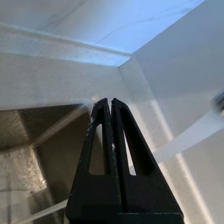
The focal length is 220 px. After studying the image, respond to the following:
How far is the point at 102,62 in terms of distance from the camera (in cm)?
51.6

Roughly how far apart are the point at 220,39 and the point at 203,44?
0.030 meters

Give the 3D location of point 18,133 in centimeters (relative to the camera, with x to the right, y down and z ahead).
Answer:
(-18.3, 4.2, 41.0)

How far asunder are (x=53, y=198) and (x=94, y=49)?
0.351 meters

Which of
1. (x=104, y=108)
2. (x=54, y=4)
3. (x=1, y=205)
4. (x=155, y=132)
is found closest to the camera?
(x=104, y=108)

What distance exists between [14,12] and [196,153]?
17.30 inches

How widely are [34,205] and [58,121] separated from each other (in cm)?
20.0

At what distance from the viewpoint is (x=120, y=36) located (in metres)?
0.459

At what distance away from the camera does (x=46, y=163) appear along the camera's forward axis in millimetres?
506

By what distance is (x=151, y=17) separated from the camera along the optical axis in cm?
44.5

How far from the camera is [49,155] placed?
49.8cm

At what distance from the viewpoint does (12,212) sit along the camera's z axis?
1.424ft

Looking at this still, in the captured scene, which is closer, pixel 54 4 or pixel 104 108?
pixel 104 108

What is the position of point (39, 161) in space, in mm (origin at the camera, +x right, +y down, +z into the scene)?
(-179, 122, 522)

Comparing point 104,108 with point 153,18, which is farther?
point 153,18

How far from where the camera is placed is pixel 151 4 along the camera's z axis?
40.8 centimetres

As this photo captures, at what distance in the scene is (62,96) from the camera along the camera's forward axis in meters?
0.384

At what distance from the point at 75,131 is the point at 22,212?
211mm

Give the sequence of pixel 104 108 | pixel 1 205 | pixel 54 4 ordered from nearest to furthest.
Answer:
1. pixel 104 108
2. pixel 54 4
3. pixel 1 205

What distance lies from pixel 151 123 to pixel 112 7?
11.00 inches

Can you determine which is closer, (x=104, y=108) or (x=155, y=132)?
(x=104, y=108)

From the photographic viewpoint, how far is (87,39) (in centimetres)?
41.4

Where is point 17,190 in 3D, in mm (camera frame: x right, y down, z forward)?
(-208, 173, 461)
